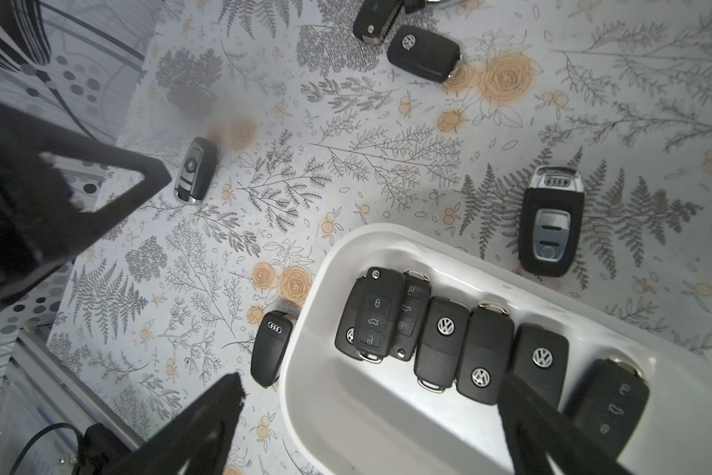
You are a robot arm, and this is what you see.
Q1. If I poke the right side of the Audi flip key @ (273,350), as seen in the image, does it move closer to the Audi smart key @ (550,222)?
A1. No

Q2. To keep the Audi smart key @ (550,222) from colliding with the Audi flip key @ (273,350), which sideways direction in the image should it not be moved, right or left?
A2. Left

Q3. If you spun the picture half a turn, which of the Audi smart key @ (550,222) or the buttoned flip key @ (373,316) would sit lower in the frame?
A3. The Audi smart key

